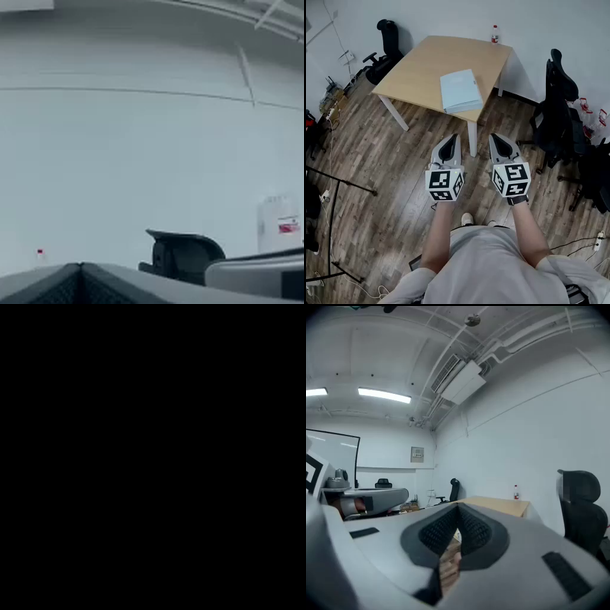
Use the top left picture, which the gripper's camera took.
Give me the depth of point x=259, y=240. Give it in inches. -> 64.7in or so.
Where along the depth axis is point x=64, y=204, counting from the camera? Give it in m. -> 1.306m from the camera.
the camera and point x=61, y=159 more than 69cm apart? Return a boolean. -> true
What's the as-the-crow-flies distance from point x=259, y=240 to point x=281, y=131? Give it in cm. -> Approximately 104.5cm.
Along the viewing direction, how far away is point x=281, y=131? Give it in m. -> I'd say 2.101m.
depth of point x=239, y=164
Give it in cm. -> Maybe 181.7cm.
